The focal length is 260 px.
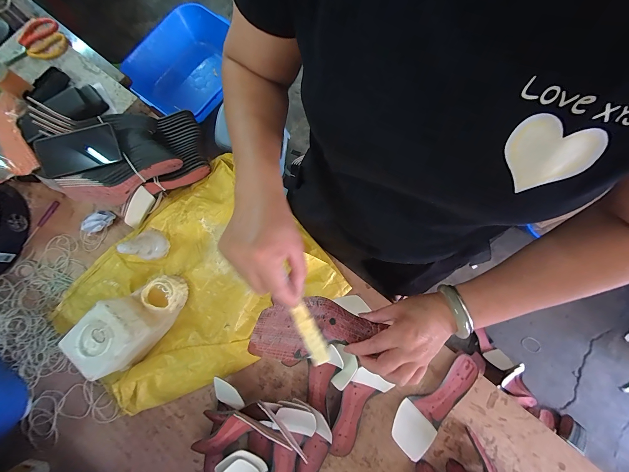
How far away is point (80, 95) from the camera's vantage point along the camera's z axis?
622 millimetres

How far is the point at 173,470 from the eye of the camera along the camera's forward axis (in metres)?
0.567

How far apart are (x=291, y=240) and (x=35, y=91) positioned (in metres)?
0.830

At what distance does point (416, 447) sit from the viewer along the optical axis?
50.4cm

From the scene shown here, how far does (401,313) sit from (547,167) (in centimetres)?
23.6

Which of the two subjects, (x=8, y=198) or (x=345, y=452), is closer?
(x=345, y=452)

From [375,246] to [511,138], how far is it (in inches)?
10.02

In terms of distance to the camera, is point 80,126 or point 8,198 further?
point 8,198

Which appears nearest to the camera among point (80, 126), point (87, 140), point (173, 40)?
point (80, 126)

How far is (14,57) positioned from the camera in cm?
68.4

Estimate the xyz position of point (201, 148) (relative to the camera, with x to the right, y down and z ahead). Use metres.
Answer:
(-0.277, -0.214, 0.649)

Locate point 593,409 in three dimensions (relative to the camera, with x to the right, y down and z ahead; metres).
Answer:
(1.271, 0.790, 1.203)

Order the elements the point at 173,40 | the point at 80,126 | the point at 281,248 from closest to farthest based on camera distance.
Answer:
the point at 281,248, the point at 80,126, the point at 173,40

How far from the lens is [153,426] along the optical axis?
586mm

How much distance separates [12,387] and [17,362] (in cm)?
5.2

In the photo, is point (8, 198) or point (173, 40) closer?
point (8, 198)

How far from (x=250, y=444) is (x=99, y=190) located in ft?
1.959

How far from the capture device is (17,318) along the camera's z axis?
0.631 meters

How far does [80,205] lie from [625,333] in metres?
2.218

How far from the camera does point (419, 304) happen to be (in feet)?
1.139

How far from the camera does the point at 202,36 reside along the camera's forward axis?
1.441m

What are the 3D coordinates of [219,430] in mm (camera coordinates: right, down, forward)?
(-181, 370, 501)

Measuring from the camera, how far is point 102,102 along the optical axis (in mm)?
646
